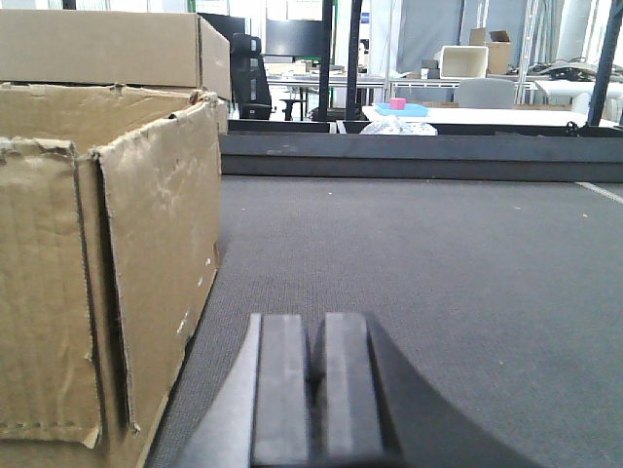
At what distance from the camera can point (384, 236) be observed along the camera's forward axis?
64.7 centimetres

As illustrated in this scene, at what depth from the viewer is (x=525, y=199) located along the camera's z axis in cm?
82.0

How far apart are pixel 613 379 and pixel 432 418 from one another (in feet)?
1.239

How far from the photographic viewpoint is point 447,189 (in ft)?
2.849

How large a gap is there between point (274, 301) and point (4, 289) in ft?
0.938

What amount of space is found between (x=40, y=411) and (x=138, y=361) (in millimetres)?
50

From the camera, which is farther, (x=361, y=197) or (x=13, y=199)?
(x=361, y=197)

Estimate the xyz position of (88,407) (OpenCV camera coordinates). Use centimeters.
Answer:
(-10.6, 8.9, 22.9)

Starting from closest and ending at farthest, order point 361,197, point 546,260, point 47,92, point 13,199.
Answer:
point 13,199 < point 47,92 < point 546,260 < point 361,197

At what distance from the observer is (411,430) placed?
7.0 centimetres

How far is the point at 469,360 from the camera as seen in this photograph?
15.36 inches

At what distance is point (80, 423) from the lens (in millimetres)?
232

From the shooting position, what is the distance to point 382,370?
0.088m

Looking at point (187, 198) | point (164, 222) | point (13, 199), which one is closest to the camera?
point (13, 199)

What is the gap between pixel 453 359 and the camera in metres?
0.391

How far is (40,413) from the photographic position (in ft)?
0.757

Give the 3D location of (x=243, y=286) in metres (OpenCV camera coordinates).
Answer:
(-0.071, 0.072, 0.505)

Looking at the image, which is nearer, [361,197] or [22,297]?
[22,297]

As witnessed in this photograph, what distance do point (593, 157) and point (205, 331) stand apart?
838 mm

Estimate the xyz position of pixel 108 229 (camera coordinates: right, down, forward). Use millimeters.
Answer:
(-90, 5, 214)

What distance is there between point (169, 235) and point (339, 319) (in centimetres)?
23.1

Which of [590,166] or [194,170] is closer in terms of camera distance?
[194,170]

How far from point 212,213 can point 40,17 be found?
2.094 ft
